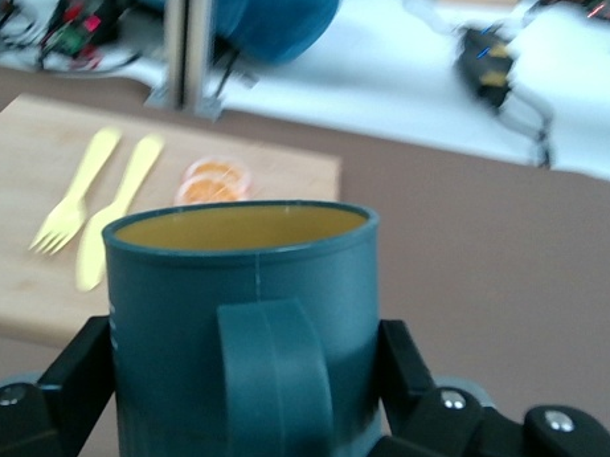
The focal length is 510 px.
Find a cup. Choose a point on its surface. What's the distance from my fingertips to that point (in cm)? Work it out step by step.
Where the fingertips would meet: at (247, 354), depth ≈ 16.4 cm
Cup: at (244, 301), depth ≈ 10.7 cm
Forward = object depth - fingertip depth = 10.7 - 16.4 = -5.7 cm
Right of the fingertips ≈ 0.3 cm
Down from the fingertips ≈ -3.3 cm
Straight-line distance = sqrt(forward^2 + right^2 + down^2) = sqrt((-5.7)^2 + 0.3^2 + (-3.3)^2) = 6.6 cm
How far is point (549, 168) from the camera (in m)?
0.59
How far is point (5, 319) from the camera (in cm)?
32.3
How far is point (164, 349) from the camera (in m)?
0.11
